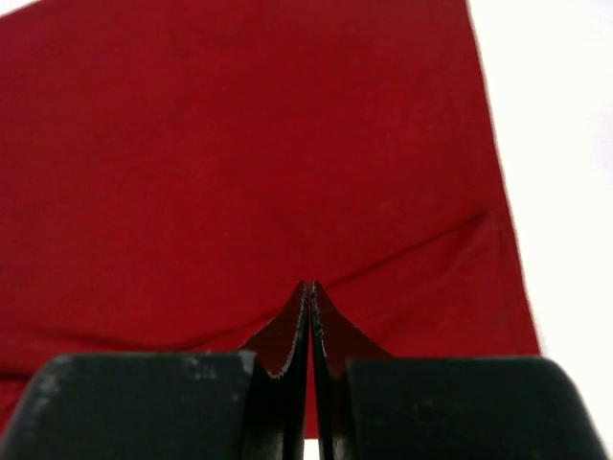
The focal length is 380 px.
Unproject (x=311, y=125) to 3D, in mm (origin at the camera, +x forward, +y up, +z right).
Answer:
(258, 76, -2)

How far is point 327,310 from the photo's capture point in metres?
0.12

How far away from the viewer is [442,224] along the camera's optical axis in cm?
25.8

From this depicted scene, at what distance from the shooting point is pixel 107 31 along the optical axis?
0.27 metres

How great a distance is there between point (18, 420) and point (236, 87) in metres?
0.26

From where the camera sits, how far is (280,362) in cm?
7.5

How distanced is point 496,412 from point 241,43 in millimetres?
274

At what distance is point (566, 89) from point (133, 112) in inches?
11.50

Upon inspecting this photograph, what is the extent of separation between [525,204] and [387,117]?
0.354 feet

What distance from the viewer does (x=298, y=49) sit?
250 mm

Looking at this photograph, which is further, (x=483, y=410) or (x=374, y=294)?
(x=374, y=294)

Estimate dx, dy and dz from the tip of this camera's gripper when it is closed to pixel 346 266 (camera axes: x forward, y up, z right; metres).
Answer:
(0.123, -0.004, 0.024)

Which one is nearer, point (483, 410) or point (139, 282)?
point (483, 410)

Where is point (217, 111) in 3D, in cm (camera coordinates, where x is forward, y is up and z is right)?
(26.5, 8.8, -6.8)

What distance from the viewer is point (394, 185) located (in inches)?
10.12

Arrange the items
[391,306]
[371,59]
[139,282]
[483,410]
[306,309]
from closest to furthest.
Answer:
[483,410] < [306,309] < [371,59] < [391,306] < [139,282]

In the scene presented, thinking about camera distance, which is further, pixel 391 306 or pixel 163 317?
pixel 163 317

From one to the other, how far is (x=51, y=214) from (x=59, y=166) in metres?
0.04

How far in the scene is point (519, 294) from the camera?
0.26m

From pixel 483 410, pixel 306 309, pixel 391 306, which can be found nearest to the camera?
pixel 483 410

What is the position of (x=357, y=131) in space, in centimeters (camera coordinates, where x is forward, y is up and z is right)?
(25.4, 7.0, 2.9)

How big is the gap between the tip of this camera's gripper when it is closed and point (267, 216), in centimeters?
13.3

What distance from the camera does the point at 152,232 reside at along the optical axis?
0.949ft

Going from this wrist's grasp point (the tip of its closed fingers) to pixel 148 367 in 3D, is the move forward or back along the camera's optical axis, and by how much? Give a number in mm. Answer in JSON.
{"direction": "back", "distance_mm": 116}

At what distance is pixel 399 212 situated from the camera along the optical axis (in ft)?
0.85

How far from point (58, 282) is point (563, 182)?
1.270 feet

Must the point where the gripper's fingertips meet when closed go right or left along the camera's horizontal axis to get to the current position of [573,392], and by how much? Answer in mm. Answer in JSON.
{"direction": "right", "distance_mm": 24}
